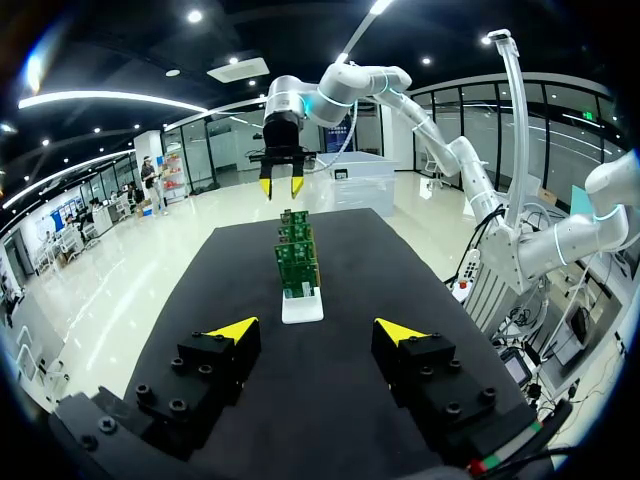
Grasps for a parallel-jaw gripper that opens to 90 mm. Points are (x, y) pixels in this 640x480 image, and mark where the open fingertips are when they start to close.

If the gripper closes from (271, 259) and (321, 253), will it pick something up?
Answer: Yes

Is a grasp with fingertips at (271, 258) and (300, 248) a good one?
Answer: Yes

